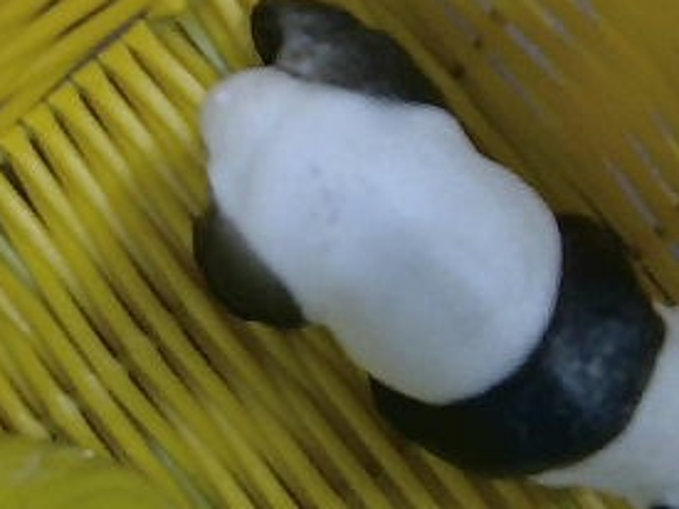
Quick one: depth of the surface at [359, 85]?
Answer: 5.4 in
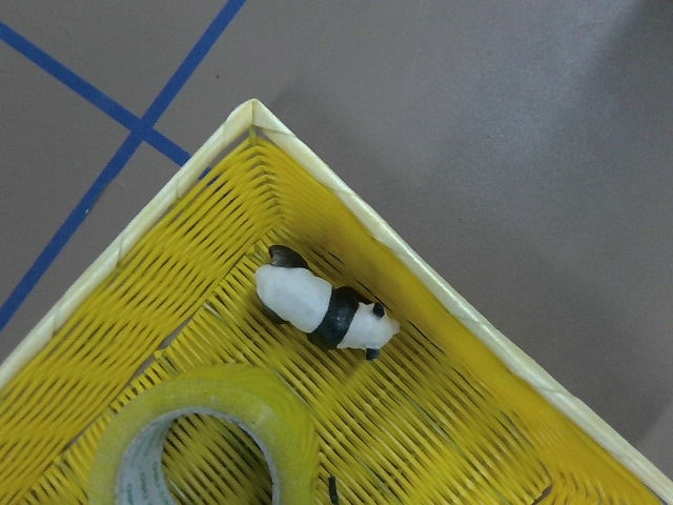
Quick one: depth of the surface at [253, 120]?
Answer: 9.8 in
